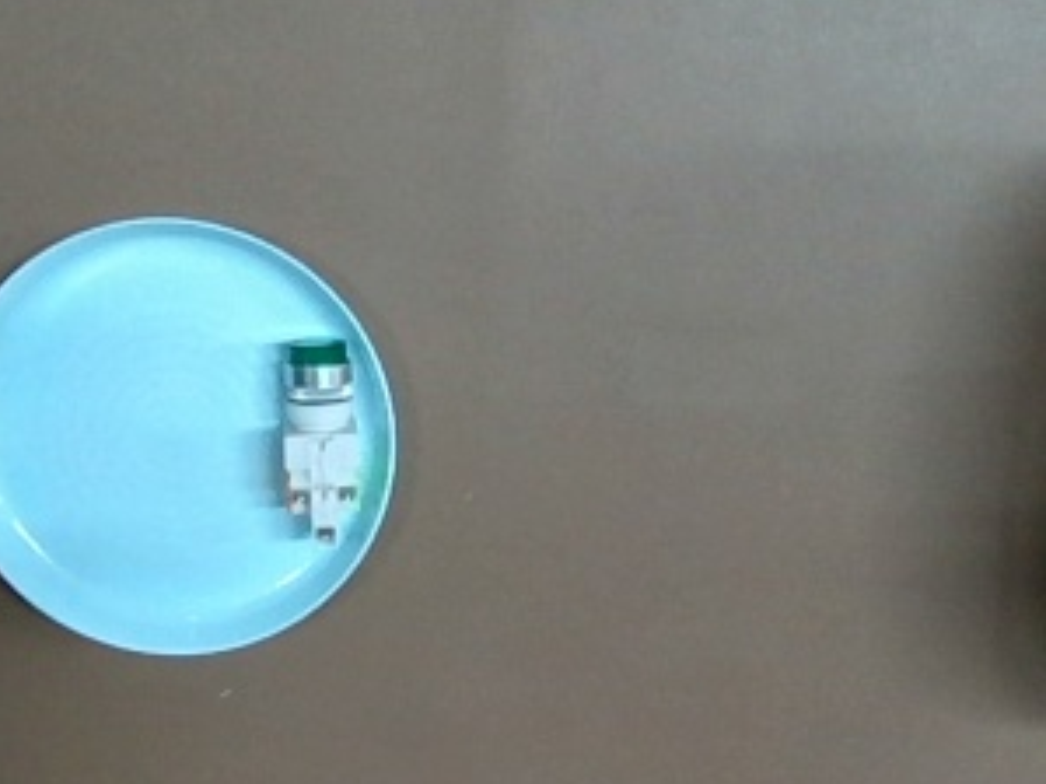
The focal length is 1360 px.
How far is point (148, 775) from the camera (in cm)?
61.7
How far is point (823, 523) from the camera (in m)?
0.589
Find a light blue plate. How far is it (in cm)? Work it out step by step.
Location: (117, 383)
Edges: (169, 218), (169, 652)
Size in the image = 652 - 218 = 434 px
Real size ≈ 18.4 cm
Distance from the camera = focal length · real size / size in the image = 1360 · 18.4 / 434 = 57.7 cm
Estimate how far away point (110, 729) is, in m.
0.610
